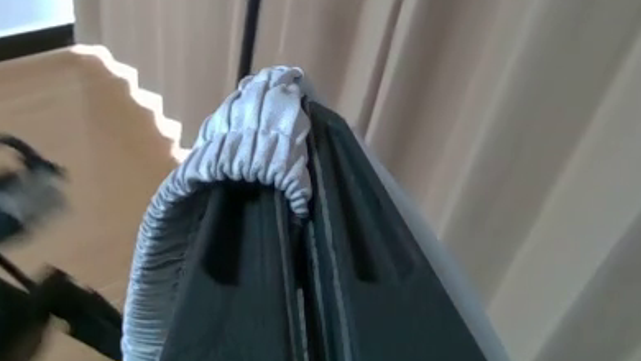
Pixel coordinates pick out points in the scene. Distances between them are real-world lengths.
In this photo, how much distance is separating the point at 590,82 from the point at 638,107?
0.057m

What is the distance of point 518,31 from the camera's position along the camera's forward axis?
70.3 cm

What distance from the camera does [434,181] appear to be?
0.884 metres

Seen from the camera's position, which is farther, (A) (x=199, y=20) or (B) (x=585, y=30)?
(A) (x=199, y=20)

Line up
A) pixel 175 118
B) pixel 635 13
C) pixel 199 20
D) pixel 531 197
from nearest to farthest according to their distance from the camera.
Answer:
1. pixel 635 13
2. pixel 531 197
3. pixel 199 20
4. pixel 175 118

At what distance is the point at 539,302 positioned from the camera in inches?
34.82

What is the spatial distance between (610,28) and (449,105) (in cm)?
23.4

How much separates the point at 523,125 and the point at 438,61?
0.140m

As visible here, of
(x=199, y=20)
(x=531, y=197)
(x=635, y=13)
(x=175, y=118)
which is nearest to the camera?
(x=635, y=13)

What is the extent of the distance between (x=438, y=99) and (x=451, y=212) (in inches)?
7.71

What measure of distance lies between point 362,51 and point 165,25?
582mm

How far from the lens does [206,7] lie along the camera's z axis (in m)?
1.061

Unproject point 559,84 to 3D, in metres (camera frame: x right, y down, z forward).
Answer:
(0.284, -0.117, 0.674)

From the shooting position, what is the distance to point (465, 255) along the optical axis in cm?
89.9

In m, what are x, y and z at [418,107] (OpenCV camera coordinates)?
(0.144, -0.111, 0.822)

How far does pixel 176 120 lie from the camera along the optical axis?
1429mm

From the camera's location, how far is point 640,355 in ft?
2.643

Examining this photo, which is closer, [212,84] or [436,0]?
[436,0]

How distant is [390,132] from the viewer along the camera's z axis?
0.895 meters

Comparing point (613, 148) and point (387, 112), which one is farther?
point (387, 112)

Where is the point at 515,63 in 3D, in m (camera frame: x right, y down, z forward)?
(0.248, -0.153, 0.717)

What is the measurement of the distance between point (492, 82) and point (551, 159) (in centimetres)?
12.8

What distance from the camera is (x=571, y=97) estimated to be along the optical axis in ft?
2.177
